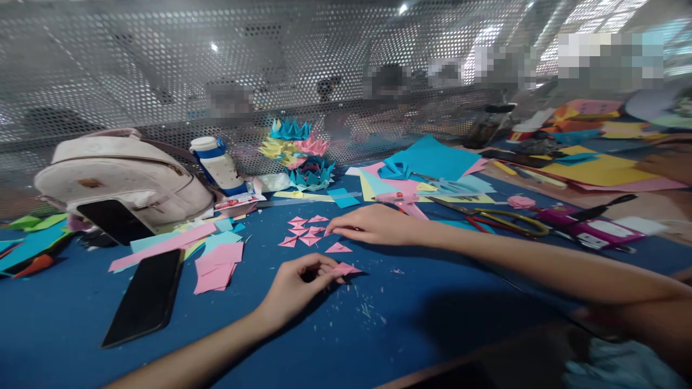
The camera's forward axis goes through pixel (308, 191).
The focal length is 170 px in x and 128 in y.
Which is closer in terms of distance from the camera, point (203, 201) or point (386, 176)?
point (203, 201)

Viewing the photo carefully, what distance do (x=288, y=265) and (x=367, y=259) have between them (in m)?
0.153

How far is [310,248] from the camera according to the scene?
1.107 ft

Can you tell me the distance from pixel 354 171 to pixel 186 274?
55.8 centimetres

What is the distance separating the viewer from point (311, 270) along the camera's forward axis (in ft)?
0.866

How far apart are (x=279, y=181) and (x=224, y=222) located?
0.738 ft

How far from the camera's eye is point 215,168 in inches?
17.52

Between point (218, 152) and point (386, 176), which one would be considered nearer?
point (218, 152)

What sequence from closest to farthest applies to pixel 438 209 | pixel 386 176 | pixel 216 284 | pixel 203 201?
pixel 216 284 → pixel 438 209 → pixel 203 201 → pixel 386 176

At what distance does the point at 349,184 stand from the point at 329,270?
341 mm

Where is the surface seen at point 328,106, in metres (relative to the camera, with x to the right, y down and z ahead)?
(0.068, -0.389, 0.576)

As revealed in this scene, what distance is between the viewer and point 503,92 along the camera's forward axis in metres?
0.559

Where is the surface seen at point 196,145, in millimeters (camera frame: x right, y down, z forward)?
(-268, -146, 400)

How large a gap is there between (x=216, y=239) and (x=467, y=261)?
487 mm

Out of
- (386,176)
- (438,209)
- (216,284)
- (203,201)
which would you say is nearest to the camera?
(216,284)

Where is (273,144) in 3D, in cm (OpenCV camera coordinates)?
(-9.4, -16.7, 44.8)

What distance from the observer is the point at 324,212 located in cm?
42.6

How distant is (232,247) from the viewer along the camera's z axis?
0.353 m

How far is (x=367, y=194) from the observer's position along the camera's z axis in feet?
1.515

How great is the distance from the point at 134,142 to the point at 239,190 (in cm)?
26.6

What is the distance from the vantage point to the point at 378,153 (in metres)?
0.678

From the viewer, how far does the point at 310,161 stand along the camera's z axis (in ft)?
1.722

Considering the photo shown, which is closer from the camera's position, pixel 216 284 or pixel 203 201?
pixel 216 284
